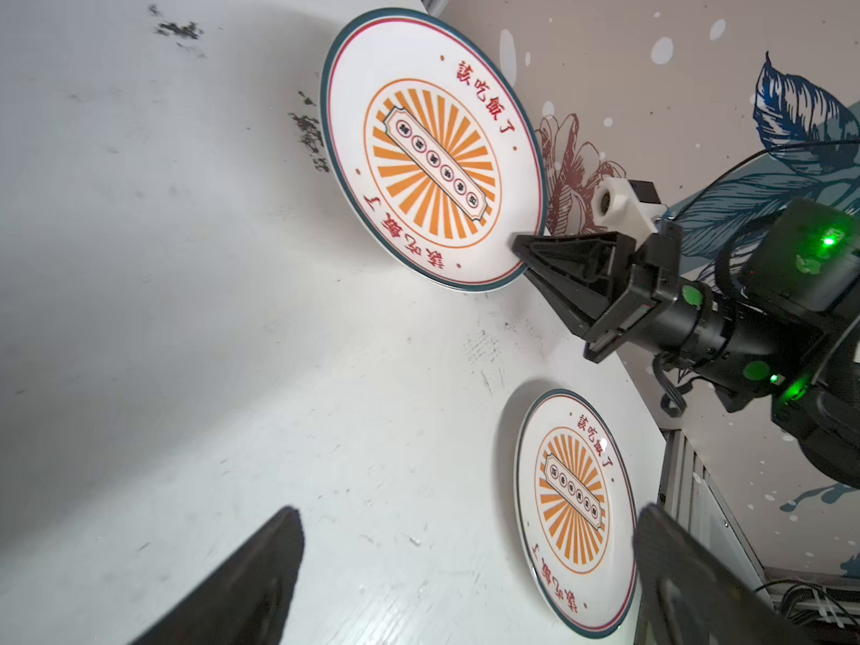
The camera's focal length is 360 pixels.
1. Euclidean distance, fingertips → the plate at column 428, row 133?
The gap is 22.7 centimetres.
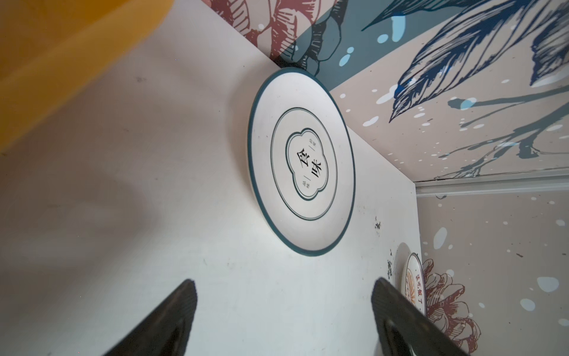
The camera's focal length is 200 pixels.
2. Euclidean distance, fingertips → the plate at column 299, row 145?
The gap is 15.0 centimetres.
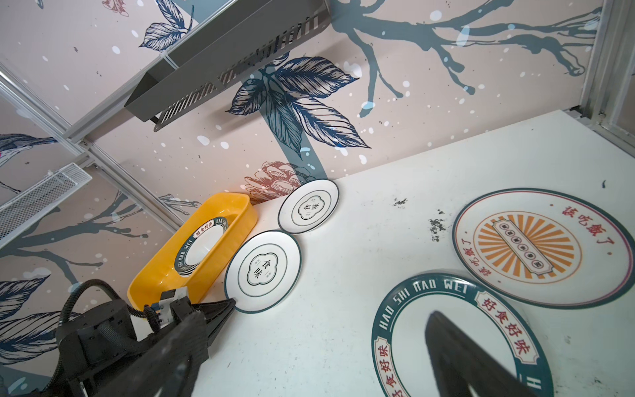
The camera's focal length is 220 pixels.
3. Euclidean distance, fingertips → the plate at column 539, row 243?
The gap is 37.4 centimetres.
